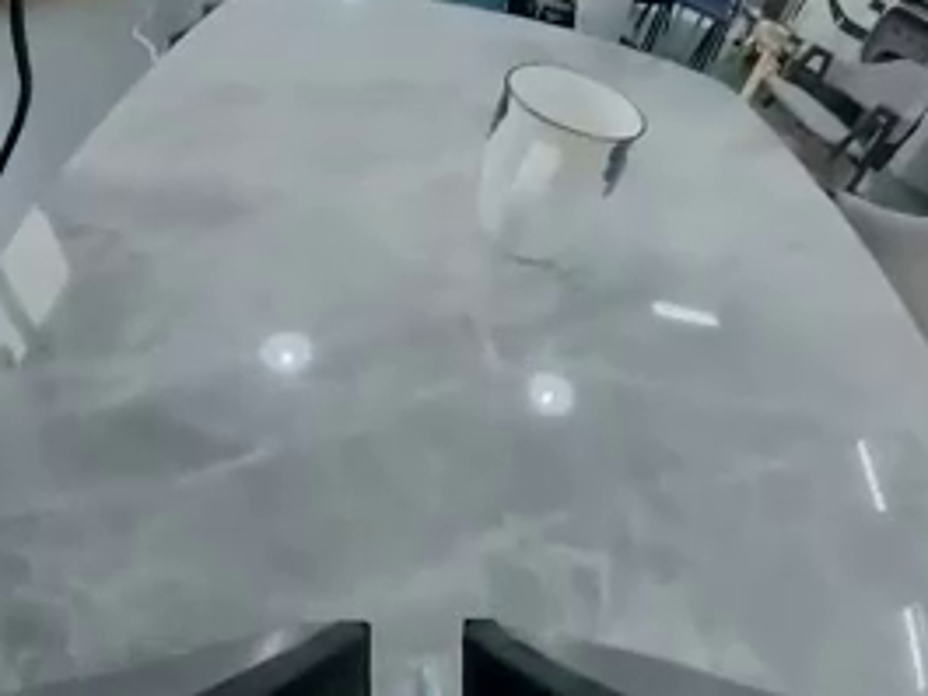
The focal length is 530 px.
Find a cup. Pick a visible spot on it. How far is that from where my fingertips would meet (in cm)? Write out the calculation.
Where the fingertips would meet: at (386, 613), depth ≈ 10.7 cm
Cup: at (565, 134), depth ≈ 22.6 cm
Forward = object depth - fingertip depth = 22.6 - 10.7 = 11.9 cm
Right of the fingertips ≈ 7.4 cm
Down from the fingertips ≈ -15.9 cm
Distance = sqrt(forward^2 + right^2 + down^2) = sqrt(11.9^2 + 7.4^2 + (-15.9)^2) = 21.2 cm
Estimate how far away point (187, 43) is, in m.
0.400
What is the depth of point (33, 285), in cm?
23.3
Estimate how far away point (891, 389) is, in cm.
30.8
